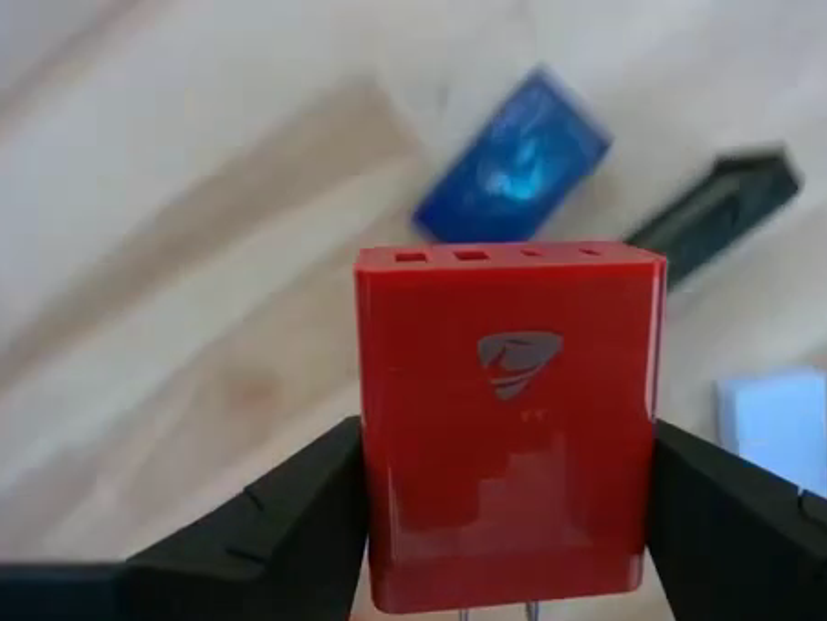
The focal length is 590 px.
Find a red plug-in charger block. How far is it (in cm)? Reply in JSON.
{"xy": [506, 430], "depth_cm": 8.7}
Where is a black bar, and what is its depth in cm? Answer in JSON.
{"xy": [722, 201], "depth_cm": 17.5}
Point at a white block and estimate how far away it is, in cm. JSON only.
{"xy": [774, 424], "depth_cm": 21.0}
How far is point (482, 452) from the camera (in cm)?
8.8
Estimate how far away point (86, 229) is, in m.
0.192
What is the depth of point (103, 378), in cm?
20.4
